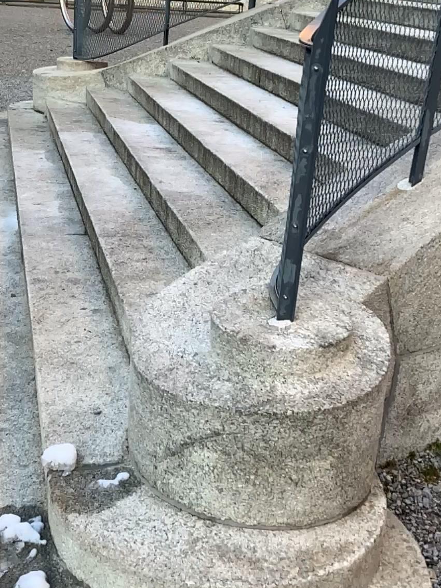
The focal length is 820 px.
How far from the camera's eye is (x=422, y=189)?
2800 mm

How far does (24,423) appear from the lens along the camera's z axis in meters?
2.68

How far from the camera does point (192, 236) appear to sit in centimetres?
343

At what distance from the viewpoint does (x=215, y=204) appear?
12.4 feet

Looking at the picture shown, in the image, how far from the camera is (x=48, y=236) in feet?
13.5

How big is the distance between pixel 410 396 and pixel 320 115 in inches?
39.6

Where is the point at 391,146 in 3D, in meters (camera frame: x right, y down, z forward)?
(0.56, -0.48, 2.71)

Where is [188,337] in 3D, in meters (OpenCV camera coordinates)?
(-0.09, 0.12, 2.23)

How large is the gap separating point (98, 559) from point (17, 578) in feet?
0.71

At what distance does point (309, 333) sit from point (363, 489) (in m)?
0.44

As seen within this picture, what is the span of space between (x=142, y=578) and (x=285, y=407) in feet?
1.69

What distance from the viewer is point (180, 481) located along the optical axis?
207 centimetres

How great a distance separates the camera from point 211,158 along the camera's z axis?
4.35 m

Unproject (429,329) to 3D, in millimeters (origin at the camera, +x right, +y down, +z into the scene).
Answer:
(706, 120, 2781)

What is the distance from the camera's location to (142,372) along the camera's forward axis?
214 cm

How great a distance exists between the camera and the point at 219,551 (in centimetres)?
193
